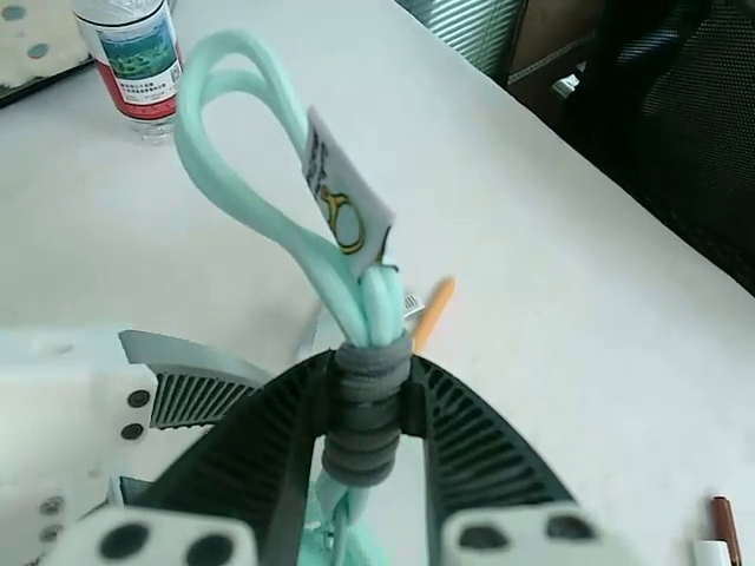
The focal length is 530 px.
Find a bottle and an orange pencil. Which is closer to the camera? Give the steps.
Bottle: at (129, 59), depth: about 37.7 cm
Orange pencil: at (433, 310), depth: about 42.4 cm
Compare the depths: 37.7 < 42.4
Closer to the camera: bottle
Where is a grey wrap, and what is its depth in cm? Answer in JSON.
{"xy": [366, 413], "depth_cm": 12.7}
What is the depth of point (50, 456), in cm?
14.8
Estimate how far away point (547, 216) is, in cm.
48.5
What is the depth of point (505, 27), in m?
1.232
